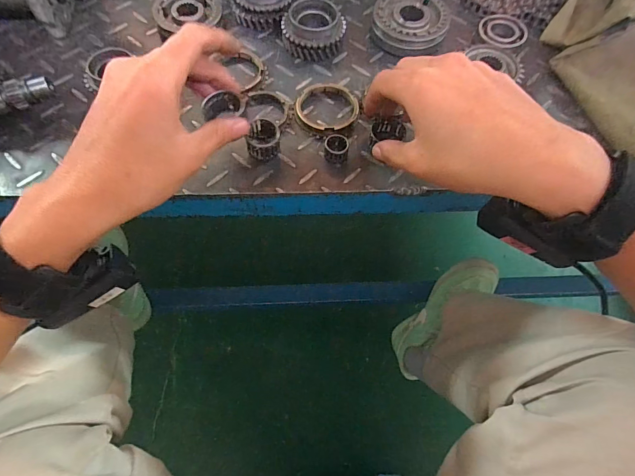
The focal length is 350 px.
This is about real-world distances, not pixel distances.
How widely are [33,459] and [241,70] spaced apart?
0.36m

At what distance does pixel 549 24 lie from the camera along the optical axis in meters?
0.39

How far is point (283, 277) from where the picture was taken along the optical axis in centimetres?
99.3

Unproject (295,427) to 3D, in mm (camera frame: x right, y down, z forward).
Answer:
(-56, 477, 865)

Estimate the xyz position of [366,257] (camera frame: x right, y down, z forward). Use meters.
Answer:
(0.132, 0.055, 0.972)

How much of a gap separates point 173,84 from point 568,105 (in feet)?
1.20

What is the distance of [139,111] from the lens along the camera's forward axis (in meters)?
0.21

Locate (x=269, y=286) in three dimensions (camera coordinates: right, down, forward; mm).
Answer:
(-137, 139, 986)

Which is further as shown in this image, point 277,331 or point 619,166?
point 277,331

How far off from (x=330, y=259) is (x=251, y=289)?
0.23m

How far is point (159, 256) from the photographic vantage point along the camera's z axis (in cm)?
92.2

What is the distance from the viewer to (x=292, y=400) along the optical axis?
89.3 centimetres

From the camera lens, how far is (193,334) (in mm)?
896

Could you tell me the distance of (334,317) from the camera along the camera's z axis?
95.8 centimetres

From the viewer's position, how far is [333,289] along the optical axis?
0.98 m

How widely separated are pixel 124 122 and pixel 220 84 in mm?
106

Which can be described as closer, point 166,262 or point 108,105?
point 108,105

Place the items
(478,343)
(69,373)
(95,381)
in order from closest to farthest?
(69,373) < (95,381) < (478,343)

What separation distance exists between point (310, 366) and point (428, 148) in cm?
80.0

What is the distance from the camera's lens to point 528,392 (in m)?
0.32

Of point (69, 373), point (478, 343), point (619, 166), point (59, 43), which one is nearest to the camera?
point (619, 166)

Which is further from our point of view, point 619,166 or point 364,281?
point 364,281

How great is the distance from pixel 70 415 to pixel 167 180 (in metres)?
0.20
